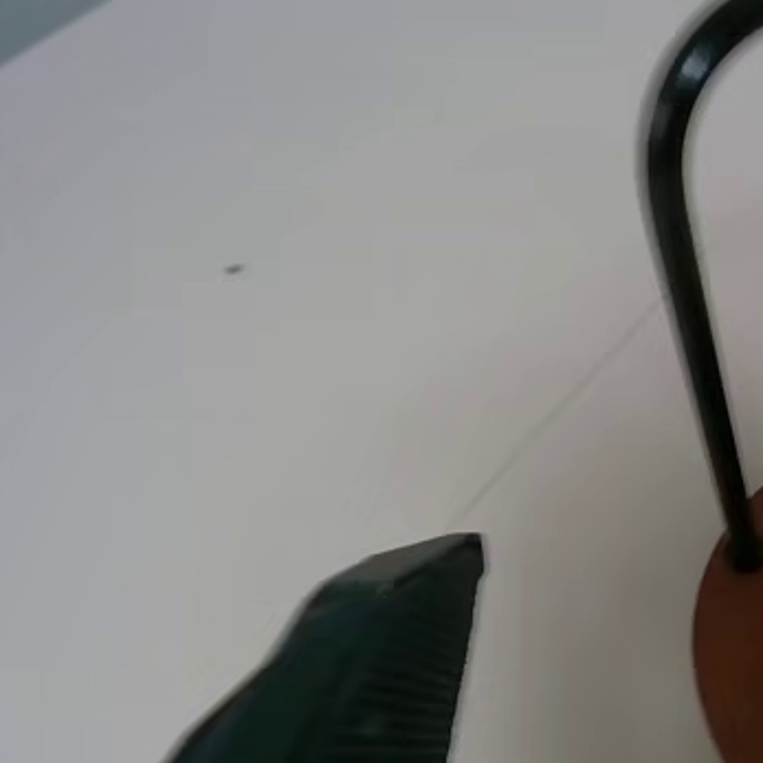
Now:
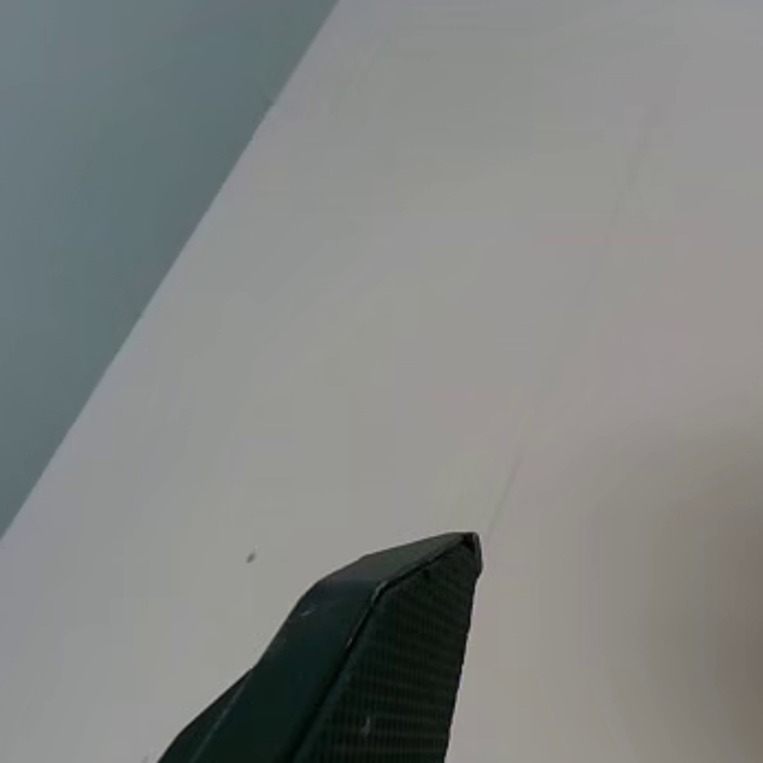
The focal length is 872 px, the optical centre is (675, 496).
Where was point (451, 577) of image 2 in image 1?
on the gripper
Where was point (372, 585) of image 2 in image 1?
on the gripper
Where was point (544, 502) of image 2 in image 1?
[632, 392]
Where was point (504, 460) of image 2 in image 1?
[589, 316]
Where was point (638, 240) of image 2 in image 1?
out of view
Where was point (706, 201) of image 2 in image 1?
out of view
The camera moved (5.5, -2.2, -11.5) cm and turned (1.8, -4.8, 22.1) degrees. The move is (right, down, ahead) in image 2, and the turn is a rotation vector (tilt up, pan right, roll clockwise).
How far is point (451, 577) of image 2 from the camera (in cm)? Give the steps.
In image 1: it moves with the camera, so can't triangulate
Depth by eye ~ 9.4 cm
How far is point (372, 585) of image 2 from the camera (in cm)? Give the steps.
In image 1: it moves with the camera, so can't triangulate
Depth by eye ~ 7.7 cm
